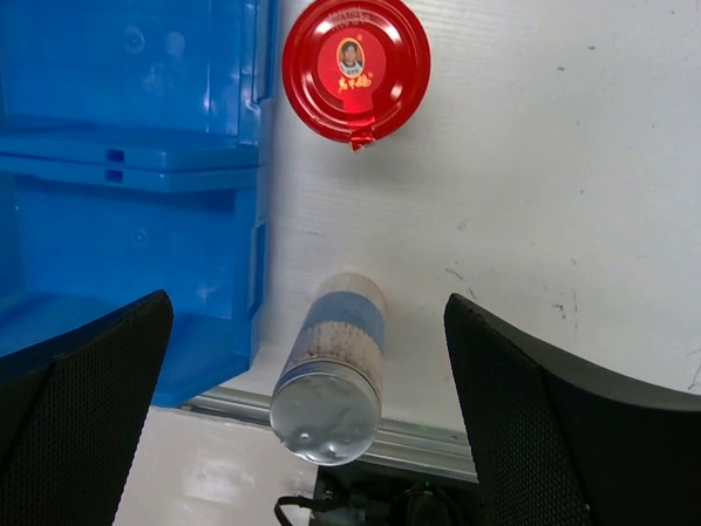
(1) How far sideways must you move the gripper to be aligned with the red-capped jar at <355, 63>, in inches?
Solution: Right 0.7 in
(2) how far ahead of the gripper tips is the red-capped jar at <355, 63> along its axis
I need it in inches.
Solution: 4.2 in
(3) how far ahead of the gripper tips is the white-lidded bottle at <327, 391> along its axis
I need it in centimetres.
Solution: 1.0 cm
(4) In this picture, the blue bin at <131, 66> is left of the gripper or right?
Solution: Left
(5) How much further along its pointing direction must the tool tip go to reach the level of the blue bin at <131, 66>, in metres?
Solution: 0.242 m
